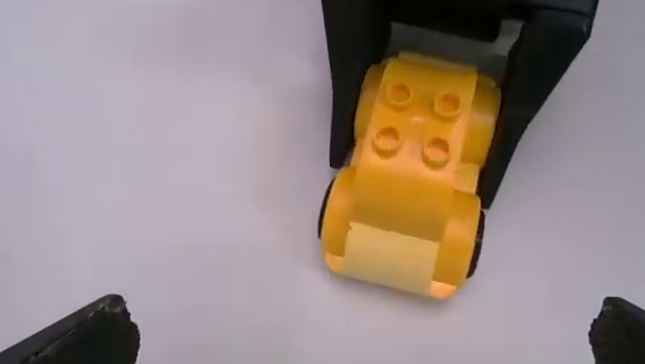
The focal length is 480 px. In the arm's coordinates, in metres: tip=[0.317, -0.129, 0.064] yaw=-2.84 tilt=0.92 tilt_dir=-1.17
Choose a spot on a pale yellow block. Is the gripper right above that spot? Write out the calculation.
Pale yellow block: pixel (387, 258)
Where the gripper would land: (397, 353)
Gap right in the picture ~ -0.001 m
Gap up in the picture ~ 0.032 m
Picture right, in the arm's axes = (cos(yaw), sin(yaw)) = (cos(-2.84), sin(-2.84)) = (-0.955, -0.297)
Picture up, in the arm's axes = (-sin(yaw), cos(yaw)) = (0.297, -0.955)
Move = gap right * picture right + gap up * picture up = -0.001 * (-0.955, -0.297) + 0.032 * (0.297, -0.955) = (0.010, -0.030) m
New position = tip + move = (0.317, -0.129) + (0.010, -0.030) = (0.327, -0.159) m
Distance to move = sqrt(0.010**2 + (-0.030)**2) = 0.032 m
Lined up (within 0.02 m)? 0.032 >= 0.02, so no
